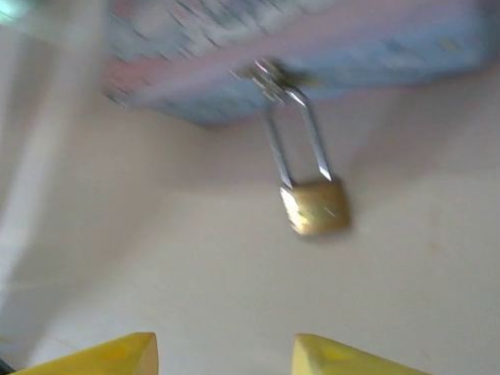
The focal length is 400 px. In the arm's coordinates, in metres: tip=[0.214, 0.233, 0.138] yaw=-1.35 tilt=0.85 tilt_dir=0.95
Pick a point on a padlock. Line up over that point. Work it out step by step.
Padlock: at (317, 206)
Where the gripper would land: (377, 305)
Error right in the picture ≈ -0.021 m
Error up in the picture ≈ 0.048 m
Picture right, in the arm's axes = (cos(yaw), sin(yaw)) = (cos(-1.35), sin(-1.35)) = (0.219, -0.976)
Picture up, in the arm's axes = (-sin(yaw), cos(yaw)) = (0.976, 0.219)
Move = error right × picture right + error up × picture up = -0.021 × (0.219, -0.976) + 0.048 × (0.976, 0.219) = (0.042, 0.031) m
New position = tip + move = (0.214, 0.233) + (0.042, 0.031) = (0.256, 0.264) m
Distance to move = √(0.042² + 0.031²) = 0.052 m
Lined up before the move (within 0.02 m)? 0.052 ≥ 0.02, so no
